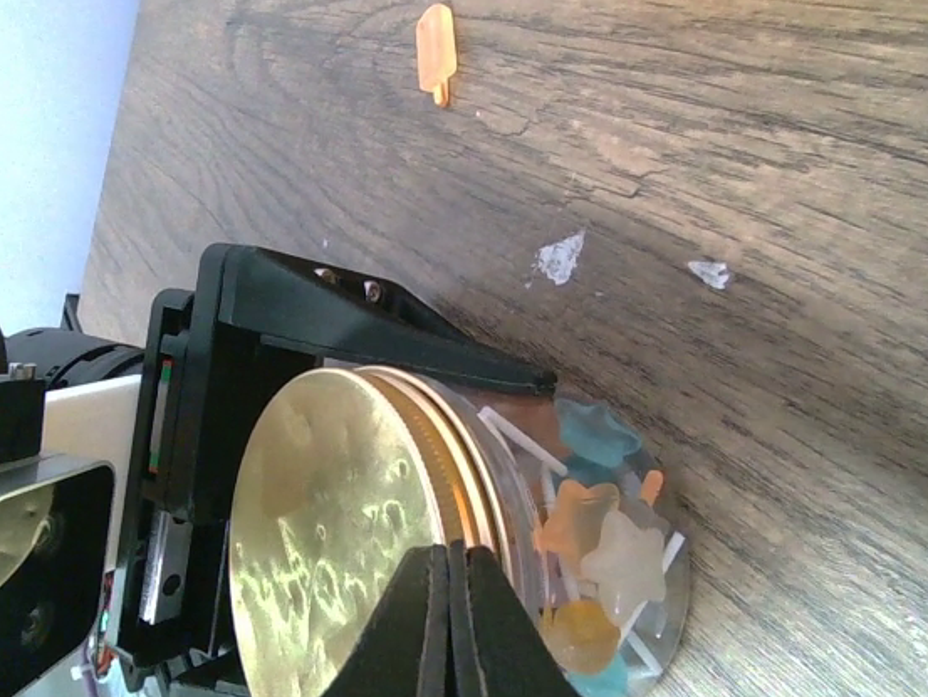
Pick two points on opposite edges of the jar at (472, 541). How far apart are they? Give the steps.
Real size ≈ 10.0 cm
Edge pixels: (229, 561), (674, 525)
Size in the image = sqrt((674 - 229)^2 + (561 - 525)^2) = 446 px
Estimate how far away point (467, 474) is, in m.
0.107
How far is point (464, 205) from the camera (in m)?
0.204
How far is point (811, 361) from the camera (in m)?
0.125
